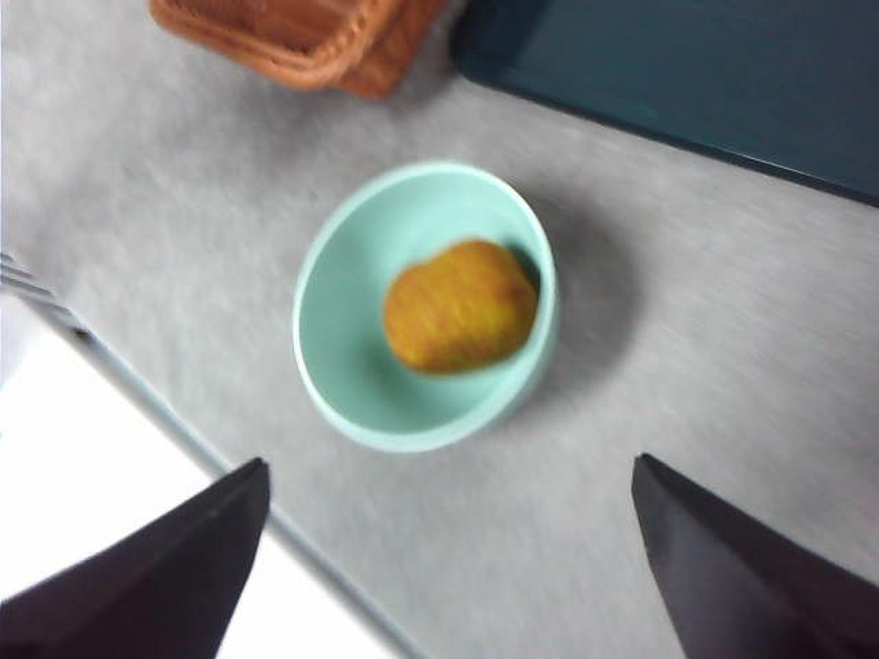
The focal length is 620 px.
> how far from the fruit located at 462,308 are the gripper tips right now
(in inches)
5.5
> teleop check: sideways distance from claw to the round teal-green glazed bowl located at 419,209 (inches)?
left by 0.6
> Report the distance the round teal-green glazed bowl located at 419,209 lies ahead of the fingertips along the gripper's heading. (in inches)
7.5
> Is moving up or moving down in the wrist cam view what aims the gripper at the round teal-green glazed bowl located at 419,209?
up
